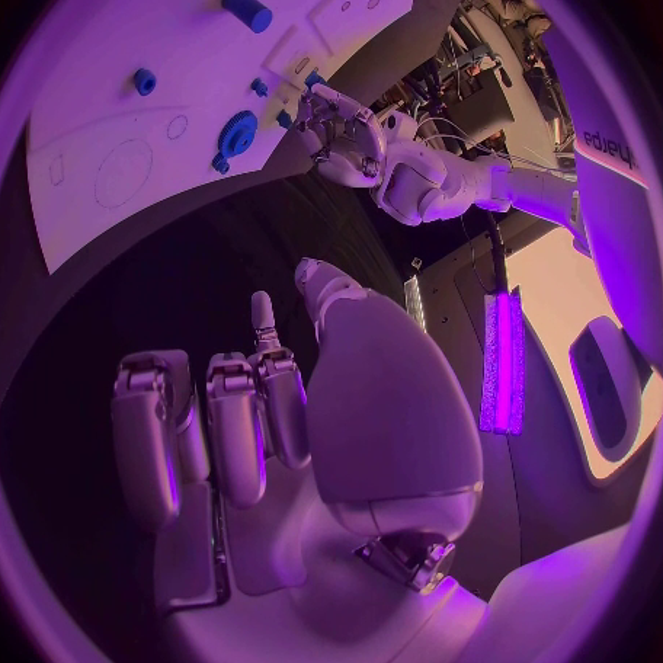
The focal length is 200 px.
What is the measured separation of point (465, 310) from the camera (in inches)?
69.38

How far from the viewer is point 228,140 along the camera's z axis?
18.8 centimetres

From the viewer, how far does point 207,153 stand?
187 millimetres

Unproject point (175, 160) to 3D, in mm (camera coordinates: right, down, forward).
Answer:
(-177, -160, 147)

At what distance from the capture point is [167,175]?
15.2 cm

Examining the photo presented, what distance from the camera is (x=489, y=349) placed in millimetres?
499

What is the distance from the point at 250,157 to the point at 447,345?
1.97 metres

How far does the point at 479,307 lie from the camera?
166.1 centimetres

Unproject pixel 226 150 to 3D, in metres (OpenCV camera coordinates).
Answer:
(-0.140, -0.199, 0.199)

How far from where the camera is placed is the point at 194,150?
0.16 m

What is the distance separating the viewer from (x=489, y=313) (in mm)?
529

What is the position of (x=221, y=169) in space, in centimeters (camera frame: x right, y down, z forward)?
(-15.5, -18.9, 21.8)

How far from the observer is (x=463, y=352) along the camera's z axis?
1582 millimetres

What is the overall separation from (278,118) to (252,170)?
4.71 inches
